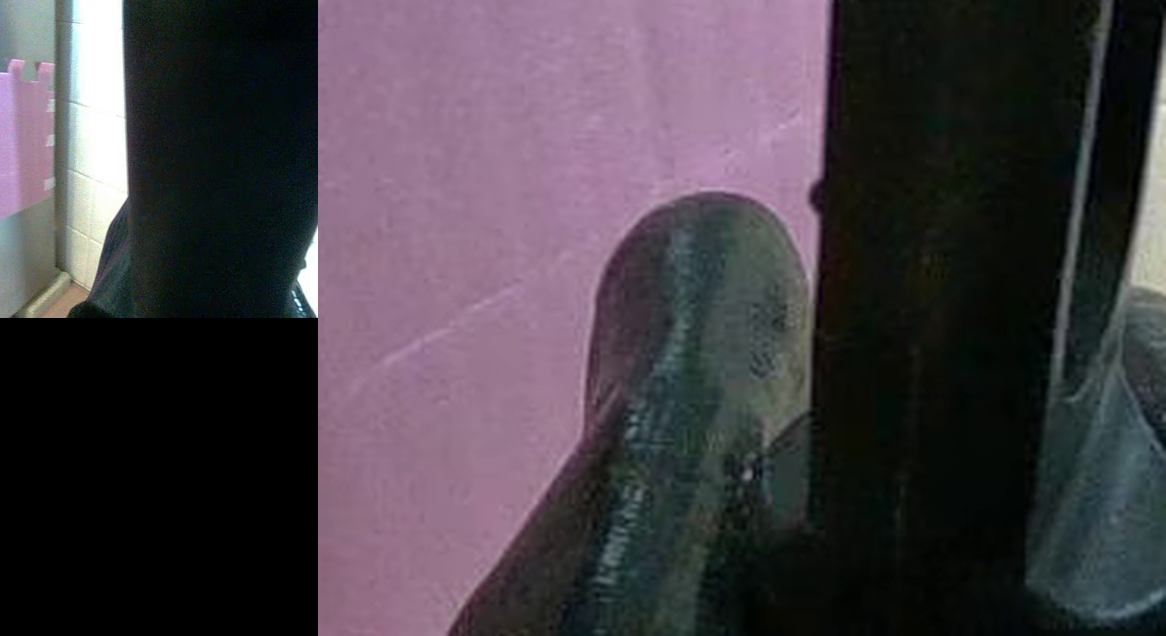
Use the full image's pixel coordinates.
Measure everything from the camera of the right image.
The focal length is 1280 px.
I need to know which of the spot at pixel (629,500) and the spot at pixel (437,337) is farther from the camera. Given the spot at pixel (629,500) and the spot at pixel (437,337), the farther one from the lens is the spot at pixel (437,337).
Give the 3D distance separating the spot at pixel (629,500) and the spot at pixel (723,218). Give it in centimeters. distance from the spot at pixel (629,500) to the spot at pixel (723,218) is roughly 3.7 centimeters
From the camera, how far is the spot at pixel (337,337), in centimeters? The depth of the spot at pixel (337,337) is 42.9 centimeters.
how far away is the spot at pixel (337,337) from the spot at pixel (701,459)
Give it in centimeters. Measured point to point, the spot at pixel (701,459) and the spot at pixel (337,337) are 38.4 centimeters apart.
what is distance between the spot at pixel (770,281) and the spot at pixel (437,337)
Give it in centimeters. The distance of the spot at pixel (770,281) from the spot at pixel (437,337) is about 38.7 centimeters.
